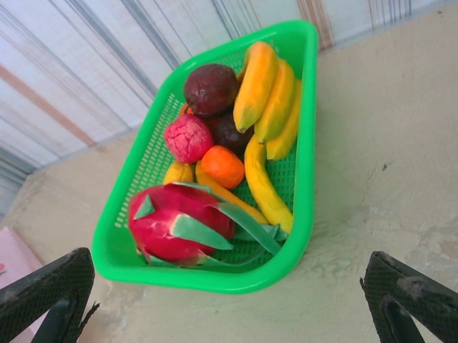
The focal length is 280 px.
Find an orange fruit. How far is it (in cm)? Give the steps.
Location: (222, 164)
Endpoints: (206, 152), (241, 180)
Size in the image = √((241 - 206)² + (180 - 152)²) = 45 px
Actual size ≈ 5.9 cm
Depth = focal length × actual size / size in the image = 280 × 5.9 / 45 = 36.7 cm
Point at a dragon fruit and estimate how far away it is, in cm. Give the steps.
Location: (174, 218)
Endpoints: (129, 215), (234, 234)
Size in the image = √((234 - 129)² + (234 - 215)²) = 107 px
Actual size ≈ 11.6 cm
Depth = focal length × actual size / size in the image = 280 × 11.6 / 107 = 30.4 cm
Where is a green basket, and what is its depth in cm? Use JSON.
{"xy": [293, 38], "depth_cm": 39.6}
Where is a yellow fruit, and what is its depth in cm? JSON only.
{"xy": [269, 126], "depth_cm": 32.1}
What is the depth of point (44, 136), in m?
0.755
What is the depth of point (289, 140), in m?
0.340
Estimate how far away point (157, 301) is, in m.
0.363
